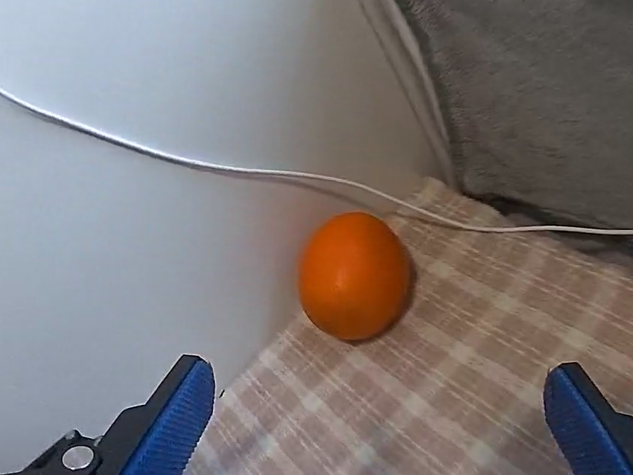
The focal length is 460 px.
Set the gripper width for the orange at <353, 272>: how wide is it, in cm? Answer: 6.7 centimetres
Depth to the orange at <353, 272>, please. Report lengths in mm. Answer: 261 millimetres
